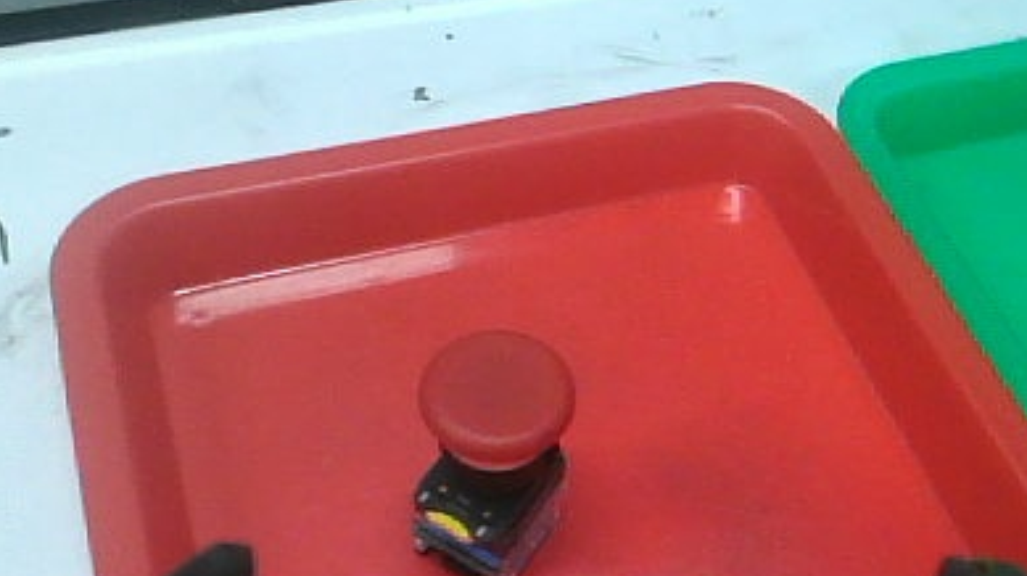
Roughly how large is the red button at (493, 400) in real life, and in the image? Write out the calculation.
True size: about 3.7 cm
Edge pixels: (421, 400), (574, 400)
Apparent size = 574 - 421 = 153 px
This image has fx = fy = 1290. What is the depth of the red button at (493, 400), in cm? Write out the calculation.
Depth = focal length * true size / apparent size = 1290 * 3.7 / 153 = 31.2 cm
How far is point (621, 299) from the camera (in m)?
0.435
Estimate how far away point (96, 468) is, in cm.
34.4
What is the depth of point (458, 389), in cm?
31.6
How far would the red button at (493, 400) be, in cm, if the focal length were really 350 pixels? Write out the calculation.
Depth = focal length * true size / apparent size = 350 * 3.7 / 153 = 8.5 cm
